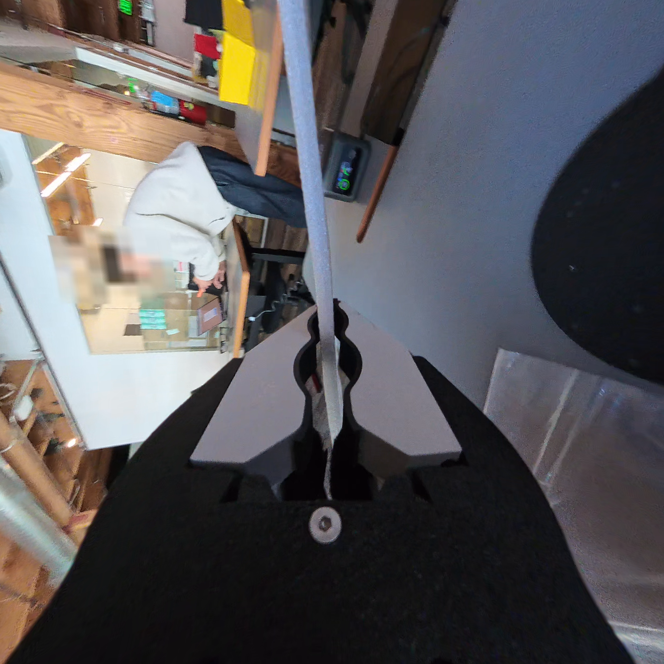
The spot at pixel (x=624, y=358) sits 150 mm from the camera.
In this image, the depth of the spot at pixel (x=446, y=156) is roughly 255 mm.
The distance from the camera to the spot at pixel (x=571, y=233) comes out to 170 mm.
From the spot at pixel (x=615, y=531) to the spot at pixel (x=571, y=233) it is 170 mm.
distance from the spot at pixel (x=542, y=287) to the spot at pixel (x=624, y=358) is roughly 58 mm
In this image, the depth of the spot at pixel (x=389, y=384) is roughly 85 mm.
The distance from the camera to the spot at pixel (x=3, y=526) comes out to 3247 mm.
